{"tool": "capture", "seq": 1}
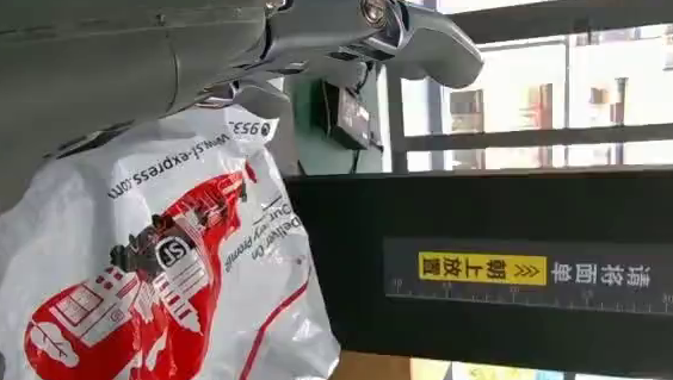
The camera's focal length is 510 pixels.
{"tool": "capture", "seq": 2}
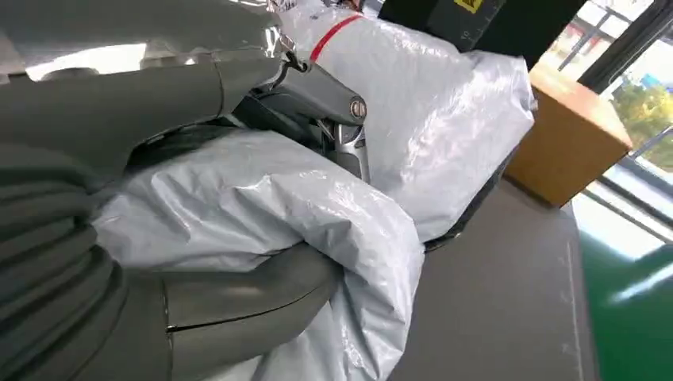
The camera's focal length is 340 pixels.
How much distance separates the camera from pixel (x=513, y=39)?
Depth: 27.8 centimeters.
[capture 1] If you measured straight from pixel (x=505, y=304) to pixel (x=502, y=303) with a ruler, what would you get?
Best guess: 0.2 centimeters.
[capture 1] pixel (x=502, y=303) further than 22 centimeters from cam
yep
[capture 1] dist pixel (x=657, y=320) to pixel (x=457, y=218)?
It comes to 14.5 centimeters.
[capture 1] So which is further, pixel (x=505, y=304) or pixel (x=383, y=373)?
Pixel (x=383, y=373) is more distant.
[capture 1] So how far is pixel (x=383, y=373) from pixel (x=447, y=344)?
Looks like 13.8 centimeters.
